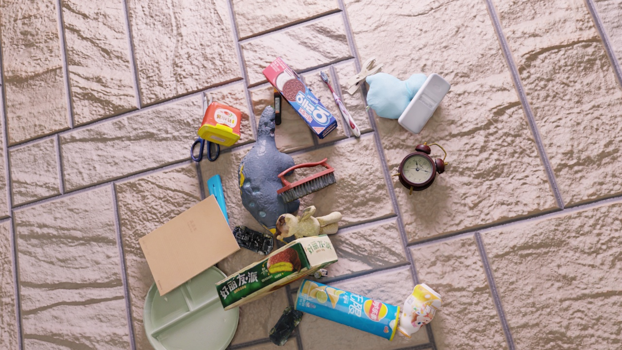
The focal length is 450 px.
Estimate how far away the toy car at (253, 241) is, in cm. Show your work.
Opposite edges: (232, 232), (272, 247)
True span ≈ 9.8 cm
Span in the image = sqrt((272 - 232)^2 + (247 - 232)^2) = 43 px
Distance = focal length * true span / span in the image = 450 * 9.8 / 43 = 102.6 cm
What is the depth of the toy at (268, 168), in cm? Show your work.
Opposite edges: (259, 119), (274, 232)
True span ≈ 25.7 cm
Span in the image = sqrt((274 - 259)^2 + (232 - 119)^2) = 114 px
Distance = focal length * true span / span in the image = 450 * 25.7 / 114 = 101.4 cm
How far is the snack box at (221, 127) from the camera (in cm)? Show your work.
Opposite edges: (202, 122), (240, 134)
True span ≈ 9.6 cm
Span in the image = sqrt((240 - 202)^2 + (134 - 122)^2) = 40 px
Distance = focal length * true span / span in the image = 450 * 9.6 / 40 = 108.0 cm
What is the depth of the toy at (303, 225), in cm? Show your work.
Opposite edges: (276, 225), (342, 217)
True span ≈ 14.2 cm
Span in the image = sqrt((342 - 276)^2 + (225 - 217)^2) = 66 px
Distance = focal length * true span / span in the image = 450 * 14.2 / 66 = 96.8 cm
